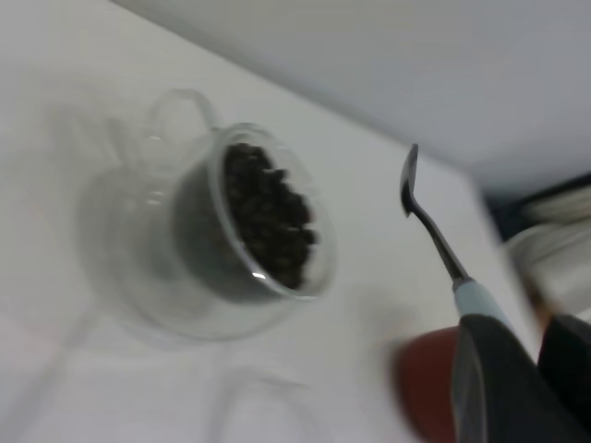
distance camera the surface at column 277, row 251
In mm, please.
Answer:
259
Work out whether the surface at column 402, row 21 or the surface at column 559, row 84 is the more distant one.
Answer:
surface at column 559, row 84
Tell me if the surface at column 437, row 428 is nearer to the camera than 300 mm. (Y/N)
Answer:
N
